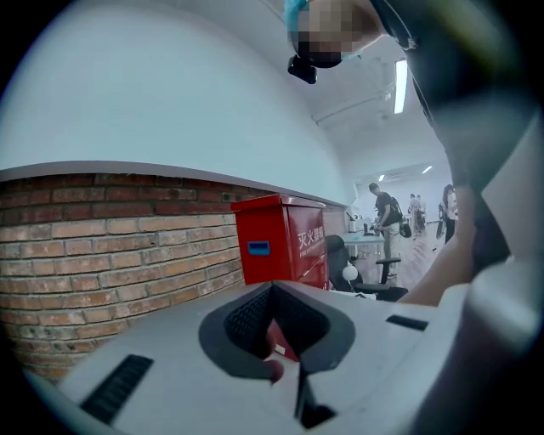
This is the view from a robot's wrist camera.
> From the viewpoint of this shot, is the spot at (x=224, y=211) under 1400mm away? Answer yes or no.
yes
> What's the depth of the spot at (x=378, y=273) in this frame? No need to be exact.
1957mm
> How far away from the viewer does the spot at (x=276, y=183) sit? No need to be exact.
721mm
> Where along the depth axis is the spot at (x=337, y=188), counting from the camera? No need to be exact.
1913mm
